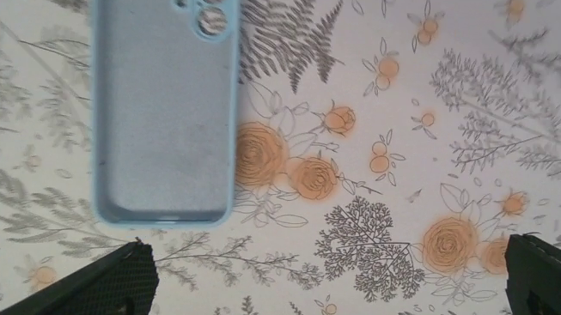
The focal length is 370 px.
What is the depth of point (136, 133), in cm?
21.1
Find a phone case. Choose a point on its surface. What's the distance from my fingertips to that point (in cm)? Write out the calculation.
Where the fingertips would meet: at (332, 260), depth ≈ 9.5 cm
Phone case: at (163, 65), depth ≈ 20.8 cm
Ahead = object depth − fingertip depth = 20.8 − 9.5 = 11.3 cm
Right of the fingertips ≈ -9.4 cm
Down from the fingertips ≈ -7.0 cm
Total distance = √(ahead² + right² + down²) = √(11.3² + (-9.4)² + (-7.0)²) = 16.3 cm
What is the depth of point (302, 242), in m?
0.235
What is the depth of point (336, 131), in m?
0.229
